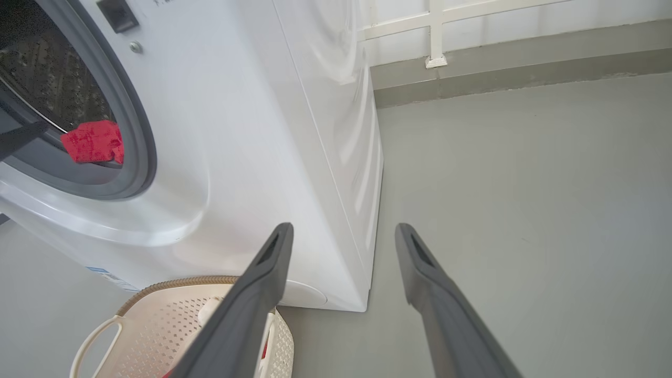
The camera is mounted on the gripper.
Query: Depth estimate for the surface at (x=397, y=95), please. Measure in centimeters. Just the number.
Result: 97.5
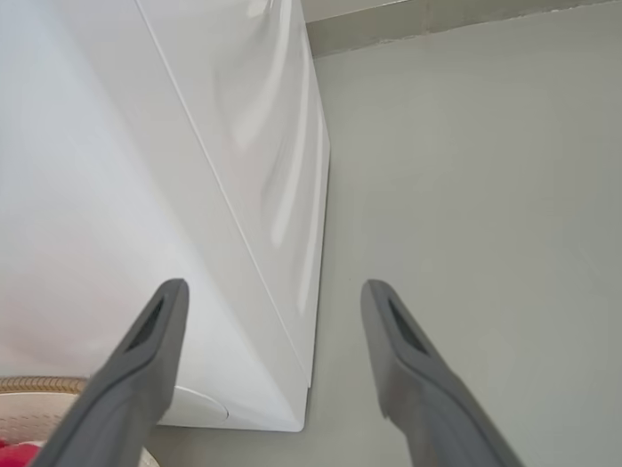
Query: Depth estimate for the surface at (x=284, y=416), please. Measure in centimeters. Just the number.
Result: 35.7
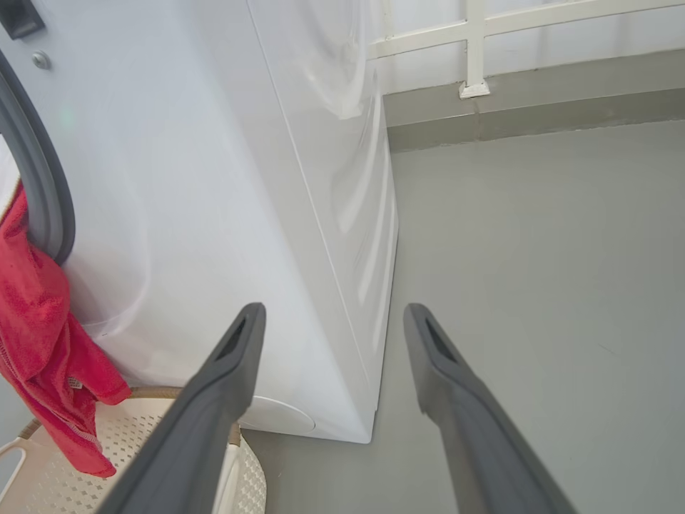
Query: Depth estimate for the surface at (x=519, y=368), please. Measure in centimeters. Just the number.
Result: 44.8
